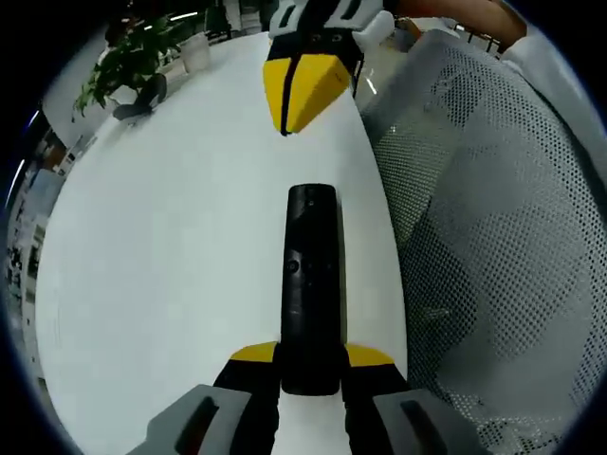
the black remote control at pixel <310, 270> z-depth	13.0 centimetres
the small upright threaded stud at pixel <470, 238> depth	no small upright threaded stud in this image
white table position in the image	<161, 246>
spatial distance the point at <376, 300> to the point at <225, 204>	15.8 centimetres
